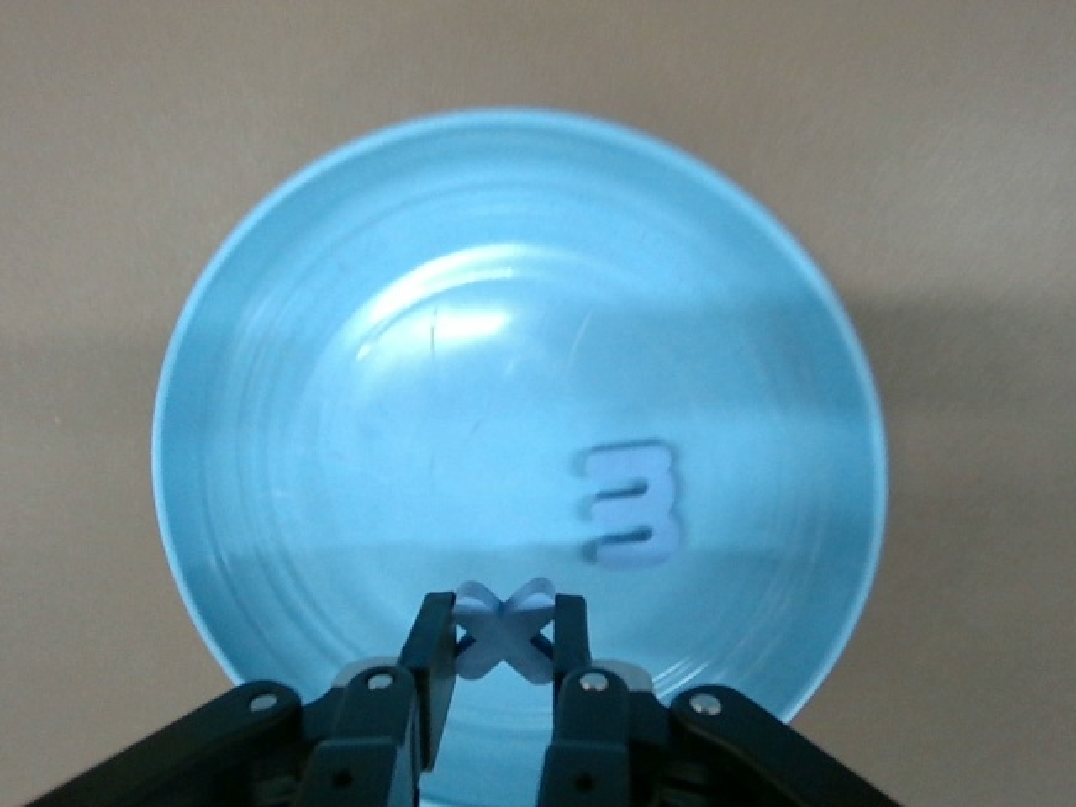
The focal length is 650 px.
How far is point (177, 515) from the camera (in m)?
0.188
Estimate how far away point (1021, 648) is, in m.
0.195
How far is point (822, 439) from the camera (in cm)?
17.2
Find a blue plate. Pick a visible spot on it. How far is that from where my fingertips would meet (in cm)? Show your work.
Where the fingertips would meet: at (502, 657), depth ≈ 16.4 cm
Blue plate: at (506, 348), depth ≈ 18.9 cm
Ahead = object depth - fingertip depth = 18.9 - 16.4 = 2.5 cm
Right of the fingertips ≈ 0.0 cm
Down from the fingertips ≈ -8.0 cm
Total distance = sqrt(ahead^2 + right^2 + down^2) = sqrt(2.5^2 + 0.0^2 + (-8.0)^2) = 8.4 cm
